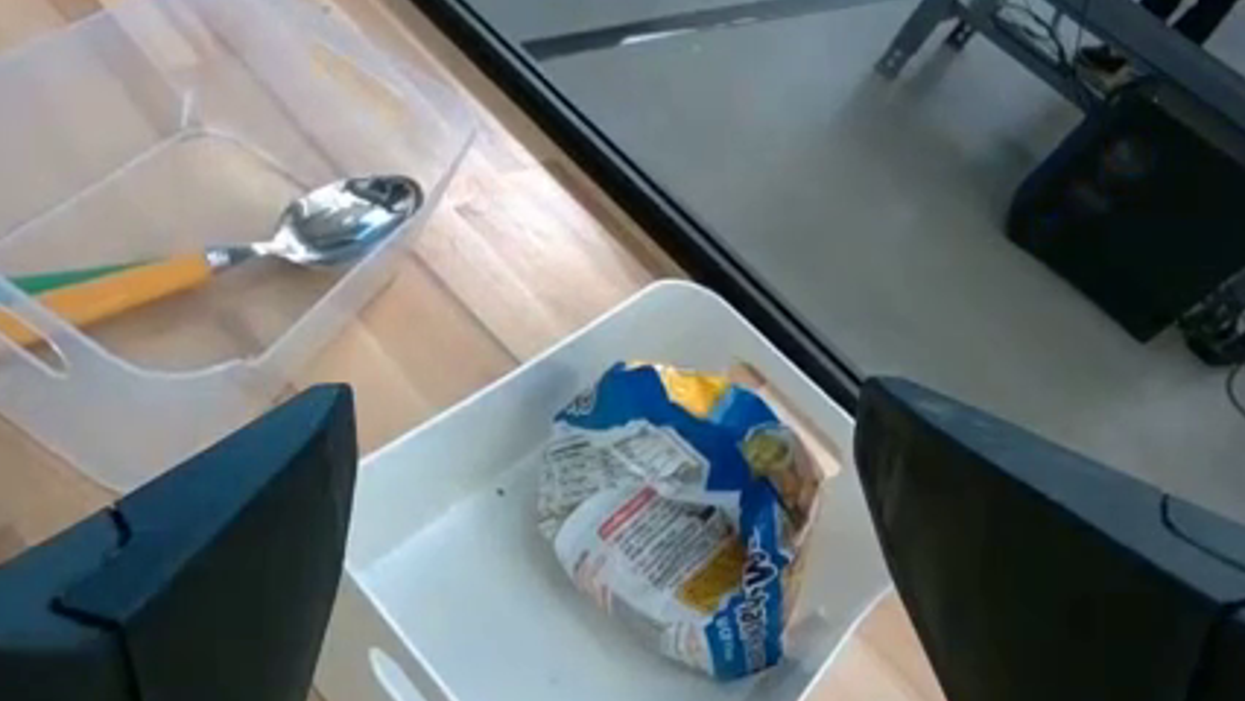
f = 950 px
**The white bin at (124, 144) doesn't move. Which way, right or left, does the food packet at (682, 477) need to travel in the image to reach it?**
left

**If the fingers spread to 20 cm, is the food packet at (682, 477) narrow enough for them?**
yes

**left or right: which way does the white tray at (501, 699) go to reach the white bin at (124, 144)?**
left

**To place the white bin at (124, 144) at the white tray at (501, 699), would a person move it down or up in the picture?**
down

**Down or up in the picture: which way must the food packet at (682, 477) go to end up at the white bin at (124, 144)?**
up

